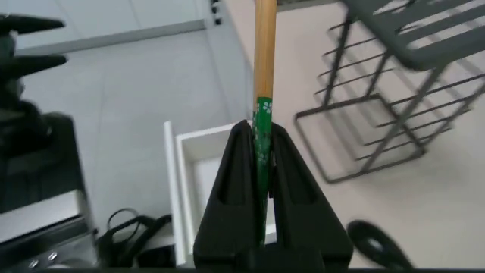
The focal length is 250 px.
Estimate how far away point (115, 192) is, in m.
1.167
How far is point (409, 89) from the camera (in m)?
0.395
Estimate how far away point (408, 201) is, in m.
0.300
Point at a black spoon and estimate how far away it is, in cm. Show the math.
Pixel: (373, 239)
Edge pixels: (369, 259), (388, 236)
Span in the image = √((388 − 369)² + (259 − 236)²) = 30 px
Real span ≈ 3.1 cm
Distance from the camera = focal length × real span / span in the image = 250 × 3.1 / 30 = 25.8 cm
